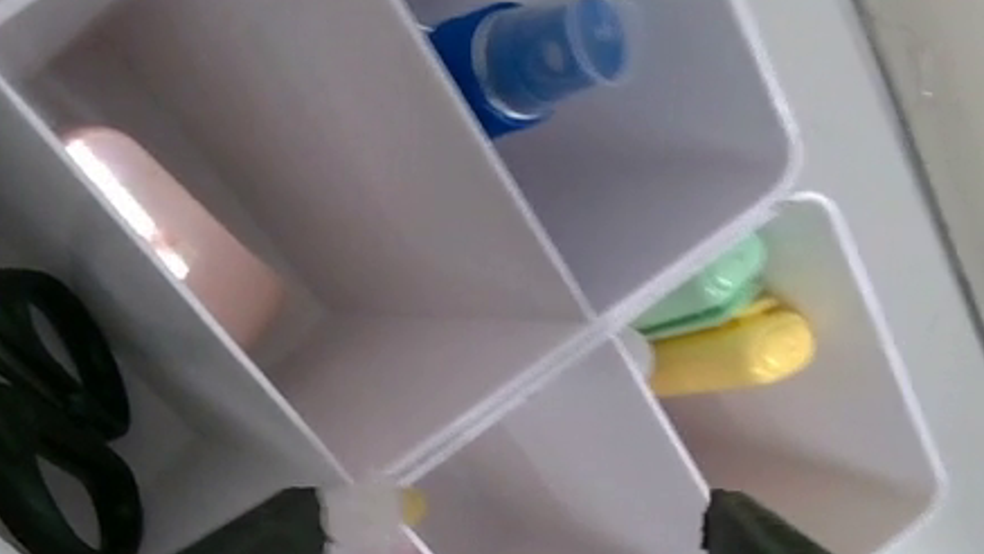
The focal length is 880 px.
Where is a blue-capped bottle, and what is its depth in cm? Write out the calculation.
Location: (514, 59)
Edge pixels: (525, 6), (559, 101)
Apparent size = sqrt((559 - 525)**2 + (101 - 6)**2) = 101 px
Real size ~ 1.6 cm
Distance from the camera = focal length * real size / apparent size = 880 * 1.6 / 101 = 13.9 cm
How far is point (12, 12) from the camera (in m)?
0.122
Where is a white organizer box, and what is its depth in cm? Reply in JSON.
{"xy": [235, 25], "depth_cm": 16.9}
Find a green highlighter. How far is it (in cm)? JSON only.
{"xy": [726, 287], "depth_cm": 18.6}
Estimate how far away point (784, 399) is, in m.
0.227
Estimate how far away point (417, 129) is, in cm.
15.7
